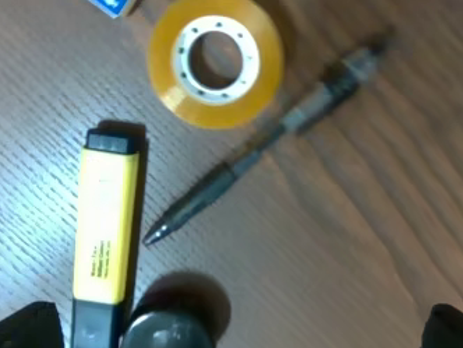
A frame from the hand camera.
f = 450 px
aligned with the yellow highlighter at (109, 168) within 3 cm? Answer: No.
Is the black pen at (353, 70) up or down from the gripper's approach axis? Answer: Up.
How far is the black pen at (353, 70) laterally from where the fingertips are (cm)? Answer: Right 5.1 cm.
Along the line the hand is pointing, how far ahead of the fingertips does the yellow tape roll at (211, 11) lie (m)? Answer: Roughly 0.119 m.
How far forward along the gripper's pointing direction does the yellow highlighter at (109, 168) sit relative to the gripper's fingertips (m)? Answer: Roughly 0.111 m.
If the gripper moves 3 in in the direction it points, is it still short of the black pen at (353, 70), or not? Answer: Yes.
